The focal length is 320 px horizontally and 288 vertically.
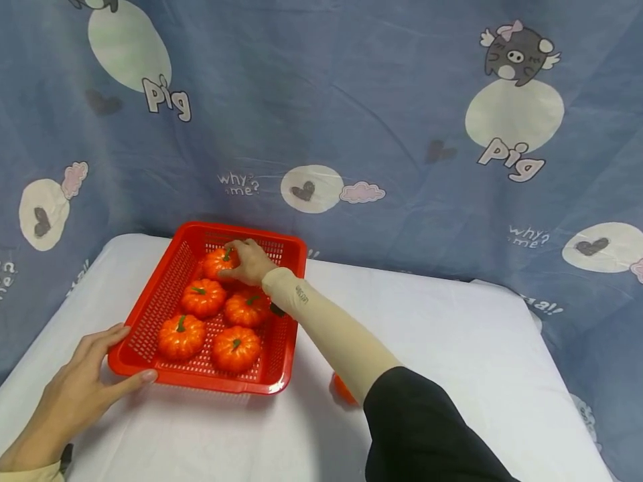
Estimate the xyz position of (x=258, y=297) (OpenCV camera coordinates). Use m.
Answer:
(-0.120, 0.118, 0.608)

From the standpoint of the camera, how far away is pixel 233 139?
0.574 meters

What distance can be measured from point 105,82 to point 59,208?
9.84 inches

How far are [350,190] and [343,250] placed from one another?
200 mm

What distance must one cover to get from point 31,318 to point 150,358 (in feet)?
0.675

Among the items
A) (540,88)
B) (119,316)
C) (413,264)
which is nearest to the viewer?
(540,88)

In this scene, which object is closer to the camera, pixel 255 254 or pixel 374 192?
pixel 255 254

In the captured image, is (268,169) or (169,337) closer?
(169,337)

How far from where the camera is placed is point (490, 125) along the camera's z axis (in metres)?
0.565

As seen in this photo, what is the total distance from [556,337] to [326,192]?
2.142 feet

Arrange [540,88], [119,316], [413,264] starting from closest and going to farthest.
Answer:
[540,88]
[119,316]
[413,264]

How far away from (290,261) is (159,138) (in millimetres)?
369

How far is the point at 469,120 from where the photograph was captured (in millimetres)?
566

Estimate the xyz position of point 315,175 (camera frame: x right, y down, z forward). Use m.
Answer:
(-0.012, -0.140, 0.623)

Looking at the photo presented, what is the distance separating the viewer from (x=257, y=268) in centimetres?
55.7

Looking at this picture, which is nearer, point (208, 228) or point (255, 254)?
point (255, 254)

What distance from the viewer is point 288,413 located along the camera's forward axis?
53.1 cm

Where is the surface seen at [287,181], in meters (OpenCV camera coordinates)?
(-0.066, -0.131, 0.634)

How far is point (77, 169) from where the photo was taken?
0.556m

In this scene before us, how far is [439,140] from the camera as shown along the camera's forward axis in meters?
0.594

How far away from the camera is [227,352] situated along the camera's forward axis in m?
0.524

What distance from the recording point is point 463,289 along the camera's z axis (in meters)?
0.802

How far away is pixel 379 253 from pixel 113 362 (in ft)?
1.961
